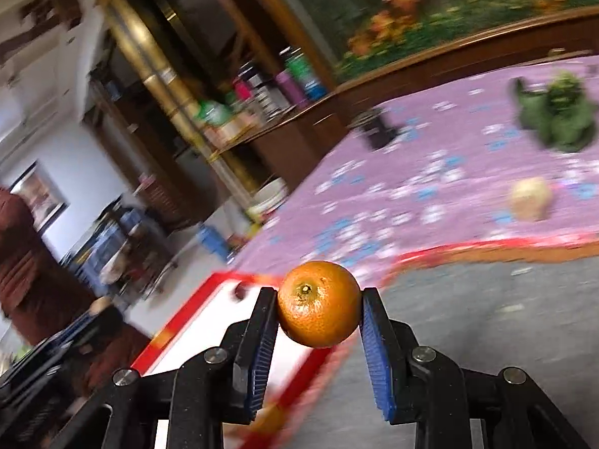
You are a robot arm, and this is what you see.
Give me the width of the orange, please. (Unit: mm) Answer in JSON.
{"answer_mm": 30}

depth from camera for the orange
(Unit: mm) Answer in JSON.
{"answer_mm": 106}

